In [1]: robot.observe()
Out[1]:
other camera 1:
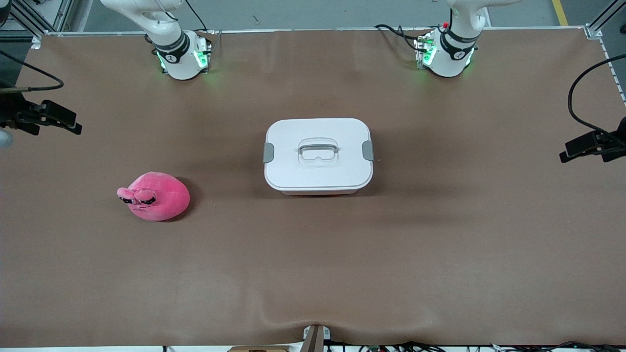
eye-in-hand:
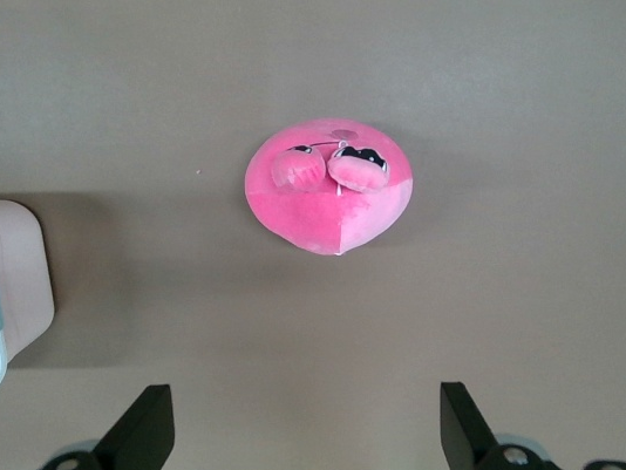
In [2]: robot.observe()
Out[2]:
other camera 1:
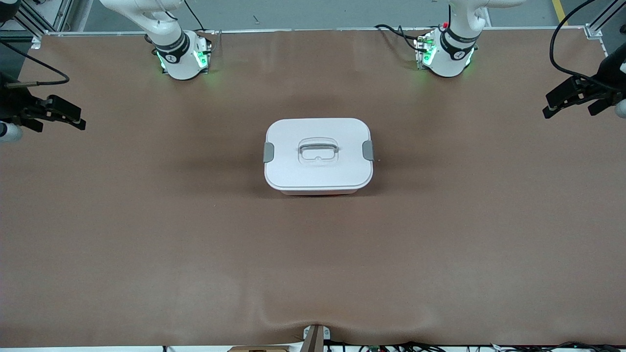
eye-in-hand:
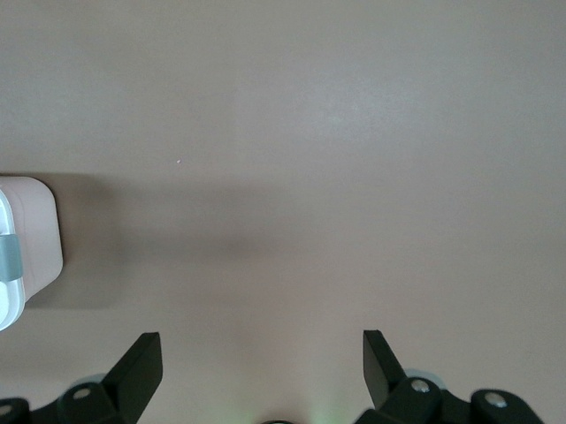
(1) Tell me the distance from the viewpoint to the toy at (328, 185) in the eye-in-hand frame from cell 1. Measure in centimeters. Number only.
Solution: 42.7
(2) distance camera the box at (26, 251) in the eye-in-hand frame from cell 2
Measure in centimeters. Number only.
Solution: 50.9
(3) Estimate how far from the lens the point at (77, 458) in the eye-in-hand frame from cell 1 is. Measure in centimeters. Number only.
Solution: 10.9
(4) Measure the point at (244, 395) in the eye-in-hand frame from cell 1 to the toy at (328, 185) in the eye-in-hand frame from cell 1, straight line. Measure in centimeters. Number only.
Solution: 39.0
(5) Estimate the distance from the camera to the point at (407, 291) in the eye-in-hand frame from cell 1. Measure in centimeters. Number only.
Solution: 61.3
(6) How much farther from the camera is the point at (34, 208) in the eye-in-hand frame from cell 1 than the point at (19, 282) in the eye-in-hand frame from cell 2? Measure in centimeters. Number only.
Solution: 14.4
